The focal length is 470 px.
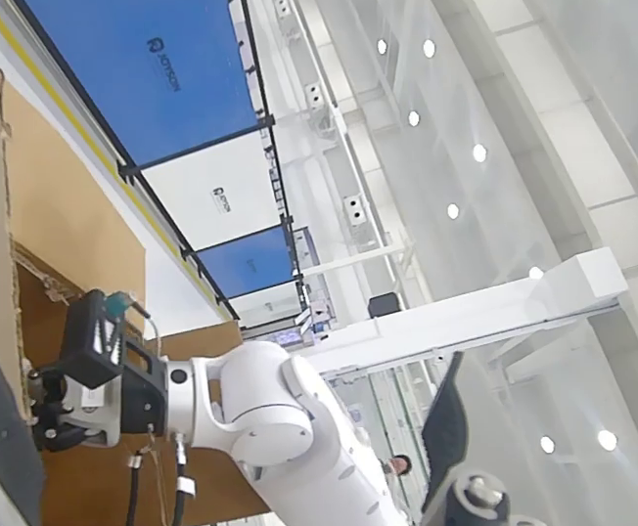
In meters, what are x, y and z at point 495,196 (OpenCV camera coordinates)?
(1.989, -0.741, 6.081)

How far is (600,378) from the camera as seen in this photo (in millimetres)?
5348

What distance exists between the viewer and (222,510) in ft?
1.532

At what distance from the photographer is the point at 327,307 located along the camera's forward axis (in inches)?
260.87

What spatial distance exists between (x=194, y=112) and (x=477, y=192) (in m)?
4.176

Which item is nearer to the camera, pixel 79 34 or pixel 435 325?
pixel 79 34

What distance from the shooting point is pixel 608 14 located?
5.115m

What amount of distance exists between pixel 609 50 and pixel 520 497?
20.021 feet

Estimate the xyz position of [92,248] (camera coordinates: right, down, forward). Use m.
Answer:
(-0.228, -0.018, 0.449)

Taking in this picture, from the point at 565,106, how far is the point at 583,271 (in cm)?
173.6

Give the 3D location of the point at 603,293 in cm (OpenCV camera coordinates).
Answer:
(257.9, 30.9, 484.5)

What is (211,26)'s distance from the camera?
2.559 m

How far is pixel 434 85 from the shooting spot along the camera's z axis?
6.597 meters

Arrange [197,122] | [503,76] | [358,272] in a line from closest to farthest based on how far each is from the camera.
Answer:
[197,122], [503,76], [358,272]

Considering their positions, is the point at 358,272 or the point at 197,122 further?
the point at 358,272

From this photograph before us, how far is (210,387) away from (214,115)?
2.921 meters

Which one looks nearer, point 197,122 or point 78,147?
point 78,147

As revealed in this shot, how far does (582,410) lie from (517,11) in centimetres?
437.5

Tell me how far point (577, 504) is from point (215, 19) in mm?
6210

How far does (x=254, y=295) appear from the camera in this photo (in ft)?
16.889

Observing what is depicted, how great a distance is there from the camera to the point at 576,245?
544.8 centimetres

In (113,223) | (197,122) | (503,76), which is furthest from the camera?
(503,76)

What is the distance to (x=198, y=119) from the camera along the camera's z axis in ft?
10.063
